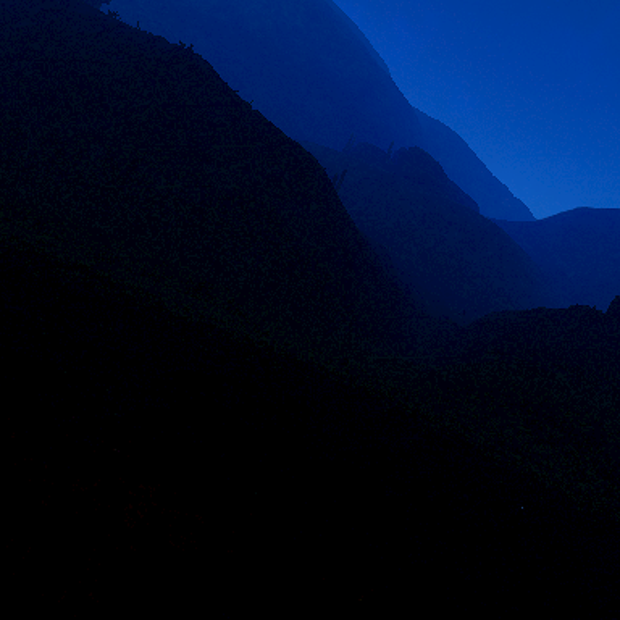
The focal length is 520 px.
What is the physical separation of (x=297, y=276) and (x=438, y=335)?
1384 centimetres

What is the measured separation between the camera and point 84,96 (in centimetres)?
2686

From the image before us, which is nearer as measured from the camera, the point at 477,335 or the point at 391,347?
the point at 391,347

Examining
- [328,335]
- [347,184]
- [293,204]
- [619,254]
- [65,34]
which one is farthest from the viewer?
[619,254]

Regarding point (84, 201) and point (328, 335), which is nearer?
point (84, 201)

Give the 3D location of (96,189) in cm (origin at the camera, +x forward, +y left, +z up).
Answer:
(2343, 902, 523)

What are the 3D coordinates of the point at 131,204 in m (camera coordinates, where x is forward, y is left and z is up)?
(23.91, 7.72, 4.73)

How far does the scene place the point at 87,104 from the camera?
26.6 metres

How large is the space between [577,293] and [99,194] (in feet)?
215

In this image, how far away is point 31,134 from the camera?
78.1 ft

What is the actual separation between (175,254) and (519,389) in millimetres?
15413

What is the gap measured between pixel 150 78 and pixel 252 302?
51.0 ft

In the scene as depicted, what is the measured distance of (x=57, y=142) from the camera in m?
24.0

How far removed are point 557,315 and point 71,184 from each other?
1038 inches

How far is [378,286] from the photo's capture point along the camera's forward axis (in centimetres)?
3209

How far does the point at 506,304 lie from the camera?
55.3m

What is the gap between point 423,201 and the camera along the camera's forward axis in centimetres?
6188

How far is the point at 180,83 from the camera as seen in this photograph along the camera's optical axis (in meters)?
32.0

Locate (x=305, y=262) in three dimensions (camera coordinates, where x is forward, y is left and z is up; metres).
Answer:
(26.88, 0.11, 2.49)

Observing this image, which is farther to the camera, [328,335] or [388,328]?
[388,328]

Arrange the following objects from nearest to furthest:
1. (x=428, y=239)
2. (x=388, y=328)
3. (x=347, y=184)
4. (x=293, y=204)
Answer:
(x=293, y=204), (x=388, y=328), (x=428, y=239), (x=347, y=184)

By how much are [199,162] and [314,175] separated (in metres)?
6.91

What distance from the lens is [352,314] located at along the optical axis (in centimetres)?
2772
